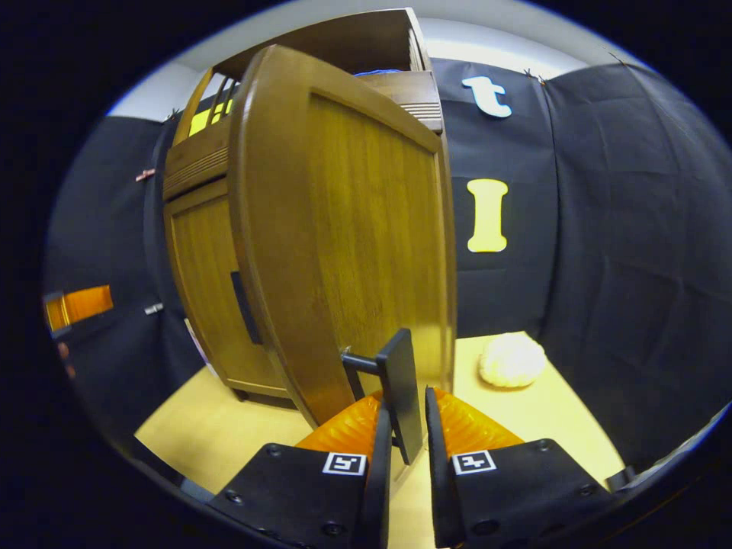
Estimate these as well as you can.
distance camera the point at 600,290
Depth: 61.9 cm.
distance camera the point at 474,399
Depth: 49.6 cm.
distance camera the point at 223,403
Depth: 56.2 cm.
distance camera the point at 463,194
Depth: 82.9 cm.
